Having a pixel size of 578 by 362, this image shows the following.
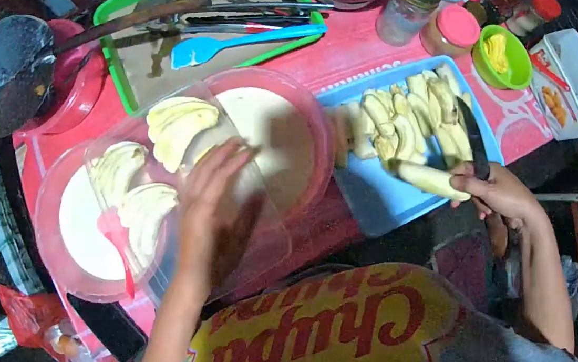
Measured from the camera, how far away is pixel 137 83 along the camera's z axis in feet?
1.674

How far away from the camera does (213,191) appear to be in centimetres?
28.5

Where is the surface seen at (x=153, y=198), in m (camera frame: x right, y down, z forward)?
(-0.176, 0.019, 0.394)

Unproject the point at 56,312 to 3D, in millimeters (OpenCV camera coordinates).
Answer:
(-481, 247, 493)

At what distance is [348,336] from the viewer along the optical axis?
191 mm

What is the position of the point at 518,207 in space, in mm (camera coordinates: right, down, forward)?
(265, 21, 305)

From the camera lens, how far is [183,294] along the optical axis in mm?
273

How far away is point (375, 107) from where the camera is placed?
49.4cm

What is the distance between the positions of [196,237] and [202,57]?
1.197 feet

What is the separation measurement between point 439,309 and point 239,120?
0.382m

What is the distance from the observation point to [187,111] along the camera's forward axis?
1.303 feet

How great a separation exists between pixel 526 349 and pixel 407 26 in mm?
506

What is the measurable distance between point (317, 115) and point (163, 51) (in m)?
0.306

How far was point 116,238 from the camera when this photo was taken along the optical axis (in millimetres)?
424

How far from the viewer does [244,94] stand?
19.38 inches

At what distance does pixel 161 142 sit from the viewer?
40.3 cm
